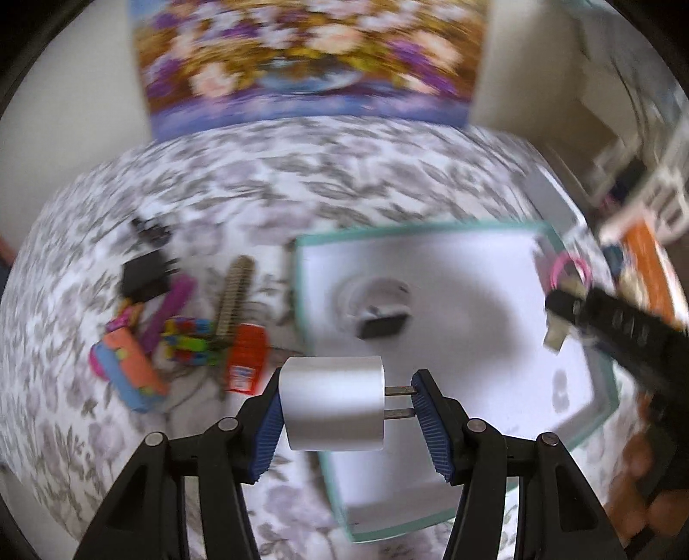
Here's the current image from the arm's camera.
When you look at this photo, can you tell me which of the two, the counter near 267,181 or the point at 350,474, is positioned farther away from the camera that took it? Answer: The counter near 267,181.
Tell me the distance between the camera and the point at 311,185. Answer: 276 millimeters.
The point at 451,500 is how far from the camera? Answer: 150 millimeters.
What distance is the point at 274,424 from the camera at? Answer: 87 millimeters.
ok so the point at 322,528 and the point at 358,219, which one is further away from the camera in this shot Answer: The point at 358,219.
